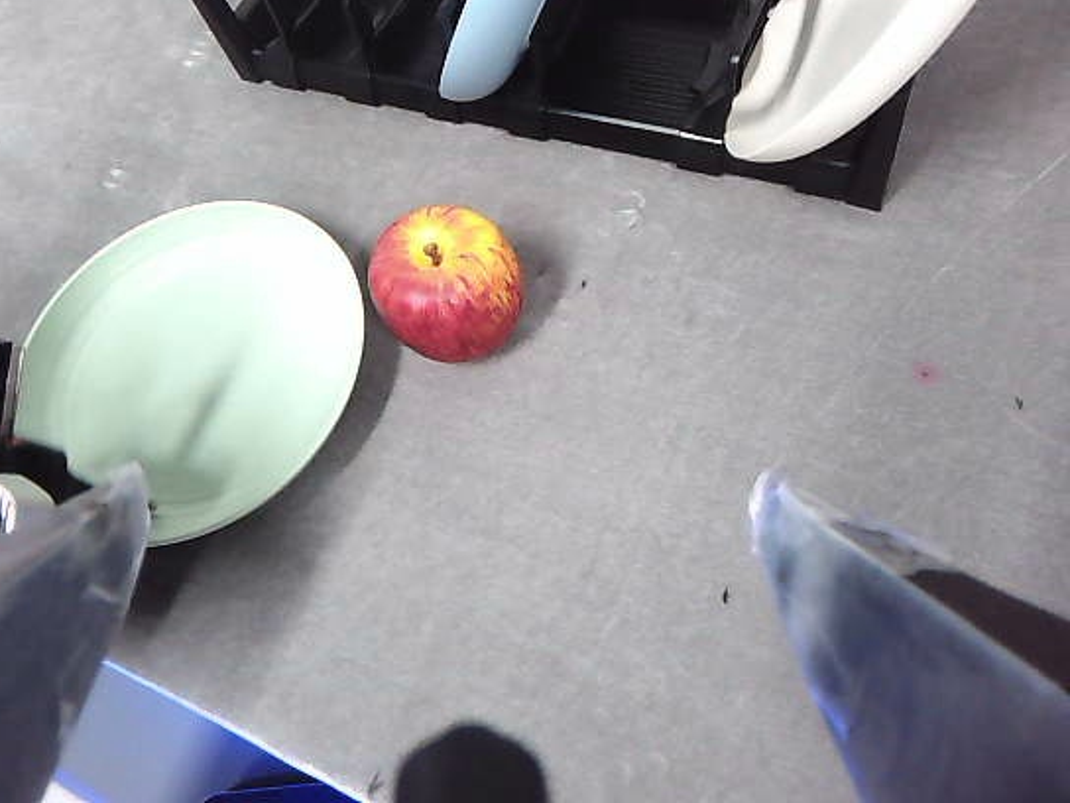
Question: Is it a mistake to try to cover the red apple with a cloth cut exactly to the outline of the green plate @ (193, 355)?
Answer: no

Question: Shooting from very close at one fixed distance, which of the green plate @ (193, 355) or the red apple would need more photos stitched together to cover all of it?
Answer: the green plate

